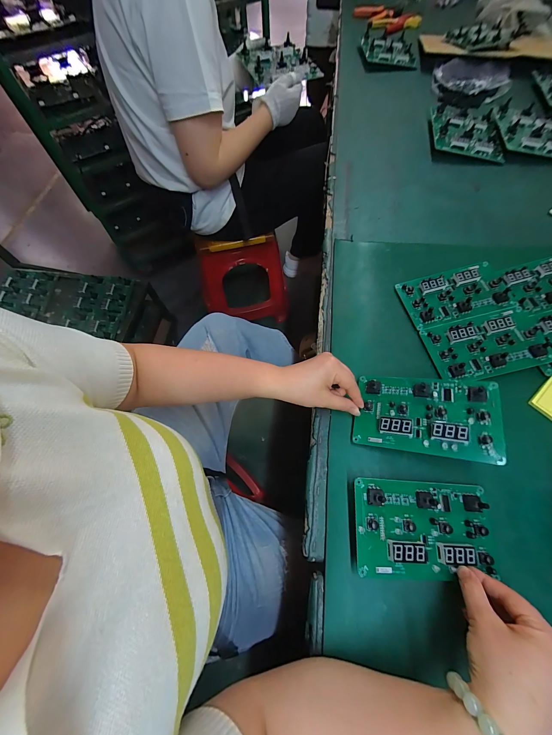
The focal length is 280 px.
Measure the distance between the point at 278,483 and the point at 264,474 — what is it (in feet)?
0.21

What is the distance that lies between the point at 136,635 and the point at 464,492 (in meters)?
0.37

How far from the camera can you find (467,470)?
0.36 metres

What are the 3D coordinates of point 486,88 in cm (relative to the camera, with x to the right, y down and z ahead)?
(61.9, -82.2, 81.5)

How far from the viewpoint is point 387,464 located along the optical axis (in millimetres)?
377

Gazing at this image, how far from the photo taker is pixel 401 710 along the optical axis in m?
0.23

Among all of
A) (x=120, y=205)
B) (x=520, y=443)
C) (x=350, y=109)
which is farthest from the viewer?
(x=120, y=205)

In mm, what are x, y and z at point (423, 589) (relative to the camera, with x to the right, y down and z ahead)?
(175, 264, 329)

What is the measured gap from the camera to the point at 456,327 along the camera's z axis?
1.453 feet

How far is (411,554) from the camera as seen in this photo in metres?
0.31

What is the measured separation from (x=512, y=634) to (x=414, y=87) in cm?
127.7

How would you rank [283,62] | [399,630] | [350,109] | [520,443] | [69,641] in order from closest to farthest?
1. [69,641]
2. [399,630]
3. [520,443]
4. [283,62]
5. [350,109]

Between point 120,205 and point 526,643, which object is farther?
point 120,205

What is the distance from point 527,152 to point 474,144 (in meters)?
0.13

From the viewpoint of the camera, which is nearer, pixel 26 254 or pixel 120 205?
pixel 120 205

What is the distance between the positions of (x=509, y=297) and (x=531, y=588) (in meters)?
0.41

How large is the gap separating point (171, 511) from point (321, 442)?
222 mm

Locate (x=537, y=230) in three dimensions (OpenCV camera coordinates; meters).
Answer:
(0.544, -0.285, 0.577)

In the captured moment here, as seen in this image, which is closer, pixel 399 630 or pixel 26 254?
pixel 399 630

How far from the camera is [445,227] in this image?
0.58 meters

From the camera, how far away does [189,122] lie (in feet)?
1.89

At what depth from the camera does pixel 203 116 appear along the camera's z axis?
1.856 feet

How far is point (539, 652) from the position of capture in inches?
8.82
